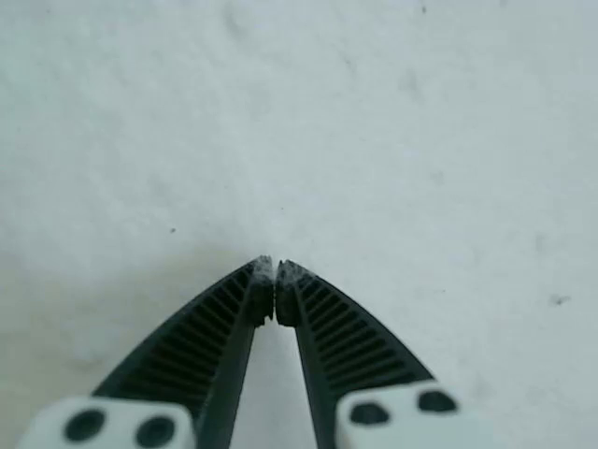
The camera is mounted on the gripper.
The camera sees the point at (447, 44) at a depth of one hundred seventy-six millimetres.
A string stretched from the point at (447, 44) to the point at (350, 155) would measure sixty-three millimetres.
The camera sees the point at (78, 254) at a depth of one hundred fifty-three millimetres.
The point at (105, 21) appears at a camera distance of one hundred fifty-eight millimetres.
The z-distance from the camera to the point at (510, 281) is one hundred seventy-four millimetres.
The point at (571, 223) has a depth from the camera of one hundred seventy-nine millimetres.
